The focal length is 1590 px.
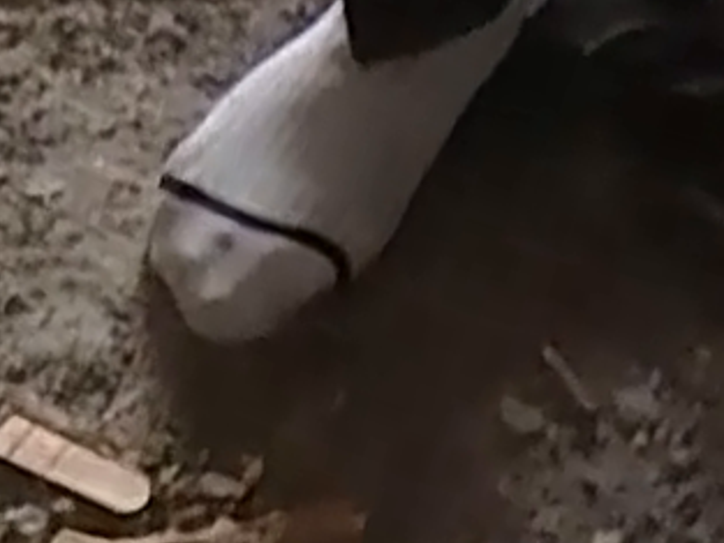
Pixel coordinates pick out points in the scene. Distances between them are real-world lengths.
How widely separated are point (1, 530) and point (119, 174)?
0.659 ft

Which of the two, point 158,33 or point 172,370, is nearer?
point 172,370

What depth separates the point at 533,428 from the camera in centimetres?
66.0

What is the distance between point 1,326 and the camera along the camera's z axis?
681 mm

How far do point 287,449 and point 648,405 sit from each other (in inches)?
6.18

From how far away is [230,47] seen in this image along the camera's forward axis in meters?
0.84

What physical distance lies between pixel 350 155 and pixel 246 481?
0.16 metres

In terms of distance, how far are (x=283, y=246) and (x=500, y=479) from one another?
13.4cm

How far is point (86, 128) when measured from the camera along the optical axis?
775 millimetres

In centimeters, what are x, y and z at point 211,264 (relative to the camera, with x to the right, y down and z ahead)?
(-6.4, -0.3, 67.0)

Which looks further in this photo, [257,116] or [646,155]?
[646,155]

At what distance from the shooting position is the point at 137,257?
0.71 m

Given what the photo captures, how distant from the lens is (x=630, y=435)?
66.7 centimetres

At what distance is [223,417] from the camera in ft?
2.12

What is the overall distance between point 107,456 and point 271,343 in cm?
8.6

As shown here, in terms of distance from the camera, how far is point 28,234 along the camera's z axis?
720 mm

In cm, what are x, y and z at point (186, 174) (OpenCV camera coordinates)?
(-7.9, -4.4, 71.1)

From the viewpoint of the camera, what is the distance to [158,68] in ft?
2.68

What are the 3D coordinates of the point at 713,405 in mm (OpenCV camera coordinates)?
(146, 56, 676)

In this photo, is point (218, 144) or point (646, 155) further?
point (646, 155)

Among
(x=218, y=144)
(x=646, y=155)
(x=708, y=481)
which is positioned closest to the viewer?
(x=708, y=481)

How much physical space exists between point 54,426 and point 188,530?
7.4 cm

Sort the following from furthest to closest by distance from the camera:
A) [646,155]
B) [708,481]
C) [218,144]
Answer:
1. [646,155]
2. [218,144]
3. [708,481]
